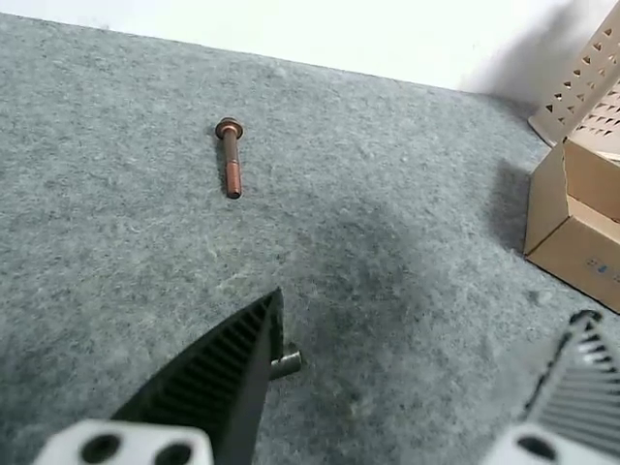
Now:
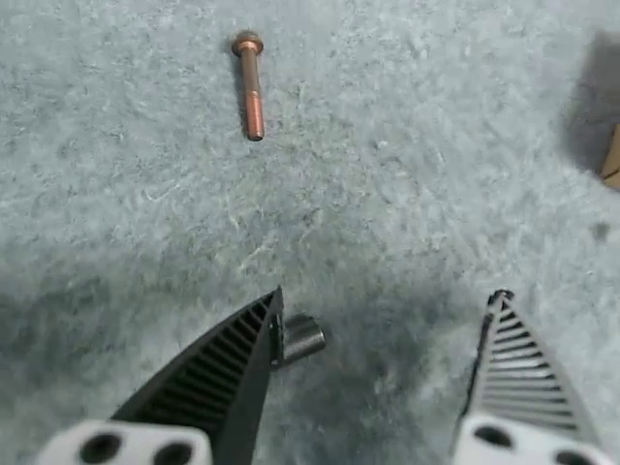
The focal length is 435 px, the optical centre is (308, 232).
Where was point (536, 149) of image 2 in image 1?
[469, 231]
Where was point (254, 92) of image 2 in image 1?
[234, 161]
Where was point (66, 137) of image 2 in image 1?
[56, 174]
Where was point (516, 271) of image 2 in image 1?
[468, 322]
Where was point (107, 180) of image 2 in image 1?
[90, 211]
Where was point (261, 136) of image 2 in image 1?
[239, 193]
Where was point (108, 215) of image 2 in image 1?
[87, 238]
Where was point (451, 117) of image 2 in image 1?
[398, 201]
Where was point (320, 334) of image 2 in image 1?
[298, 354]
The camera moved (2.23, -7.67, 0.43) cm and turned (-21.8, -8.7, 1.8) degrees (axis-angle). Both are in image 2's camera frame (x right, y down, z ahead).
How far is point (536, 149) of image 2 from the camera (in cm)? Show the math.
Same point in image 1: (469, 231)
Lens distortion: small
Without the rotation = (469, 231) rotated by (21.8, 8.7, -1.8) degrees = (565, 42)
Disparity in y = 42 - 149 = -107 px
Pixels from centre = 42 - 232 = -190 px
Depth = (focal length × move down - pixels from centre × move ahead) / disparity = (435 × (-7.67) - (-190) × 0.43) / (-107) = (-3336.45 - (-81.7)) / (-107) = -3254.75 / (-107) = 30.4 cm
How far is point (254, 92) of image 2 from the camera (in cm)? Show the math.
Same point in image 1: (234, 161)
Lens distortion: small
Without the rotation = (234, 161) rotated by (21.8, 8.7, -1.8) degrees = (290, -26)
Disparity in y = -26 - 92 = -118 px
Pixels from centre = -26 - 232 = -258 px
Depth = (focal length × move down - pixels from centre × move ahead) / disparity = (435 × (-7.67) - (-258) × 0.43) / (-118) = (-3336.45 - (-110.94)) / (-118) = -3225.51 / (-118) = 27.3 cm
